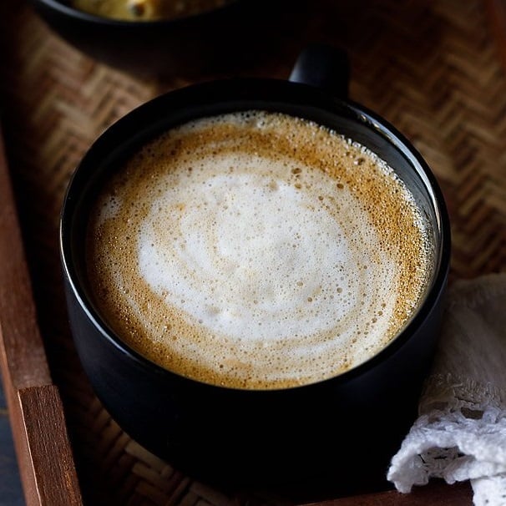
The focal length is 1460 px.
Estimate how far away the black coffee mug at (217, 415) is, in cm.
37.5
